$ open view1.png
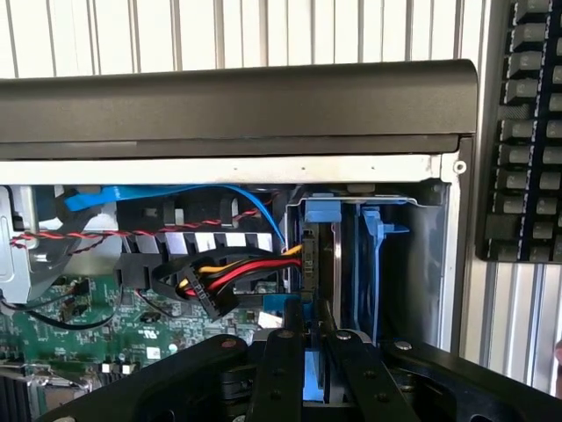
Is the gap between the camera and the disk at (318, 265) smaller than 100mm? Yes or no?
no

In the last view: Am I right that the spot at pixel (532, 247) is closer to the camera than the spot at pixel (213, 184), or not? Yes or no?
no

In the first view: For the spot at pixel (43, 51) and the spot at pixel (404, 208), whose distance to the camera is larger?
the spot at pixel (43, 51)

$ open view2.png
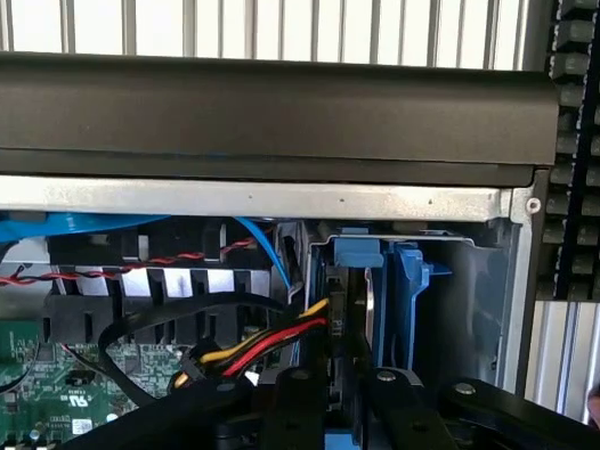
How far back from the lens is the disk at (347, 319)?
163mm

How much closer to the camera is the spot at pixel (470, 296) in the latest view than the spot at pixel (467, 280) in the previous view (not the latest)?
123mm

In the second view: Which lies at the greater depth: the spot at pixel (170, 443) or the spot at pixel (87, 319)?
the spot at pixel (87, 319)

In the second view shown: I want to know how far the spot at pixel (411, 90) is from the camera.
136mm

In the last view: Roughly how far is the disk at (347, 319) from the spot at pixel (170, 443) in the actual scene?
89mm

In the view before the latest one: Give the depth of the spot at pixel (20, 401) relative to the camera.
357mm

